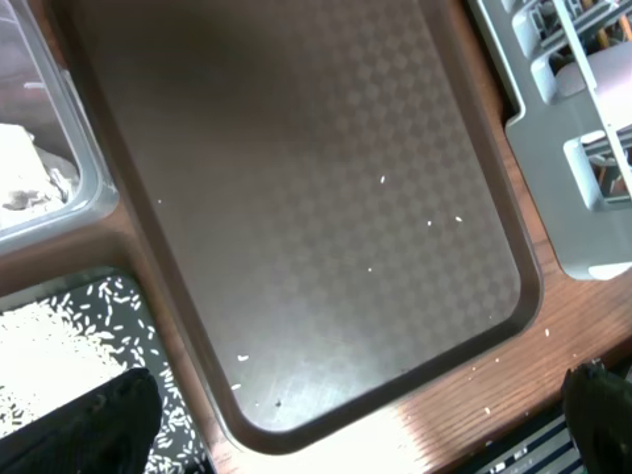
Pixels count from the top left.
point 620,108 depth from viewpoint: 312 millimeters
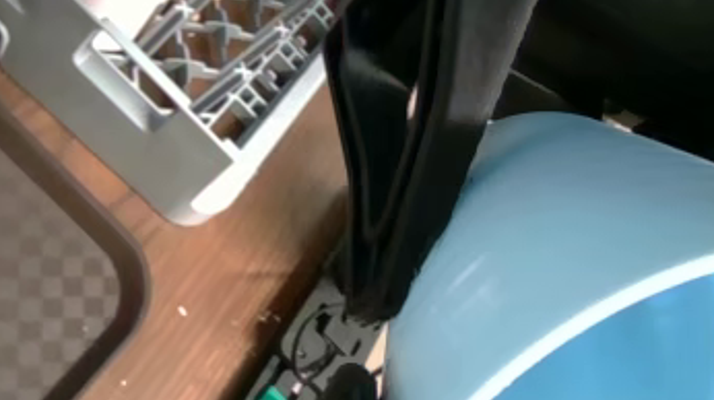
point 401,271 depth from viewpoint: 104 millimeters
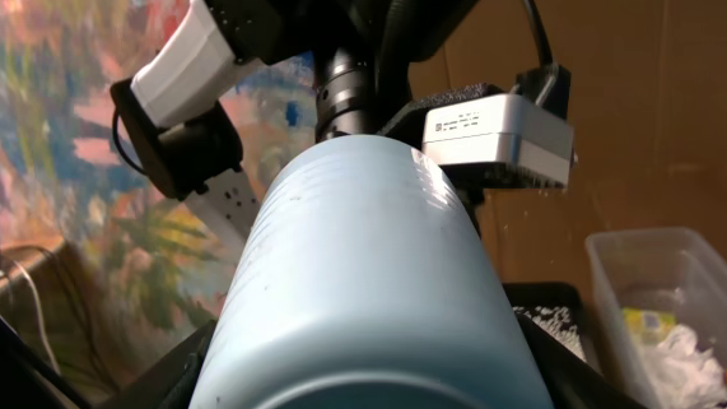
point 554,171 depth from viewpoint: 147 millimeters
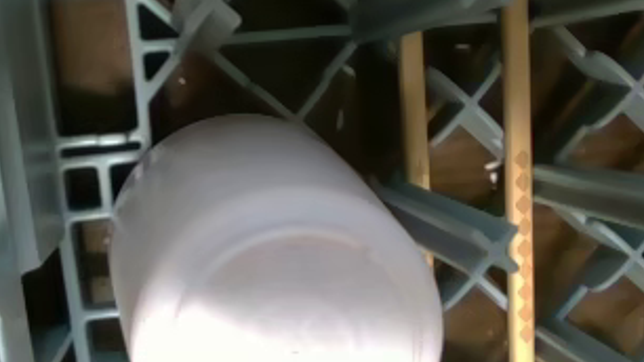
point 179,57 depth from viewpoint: 193 millimeters
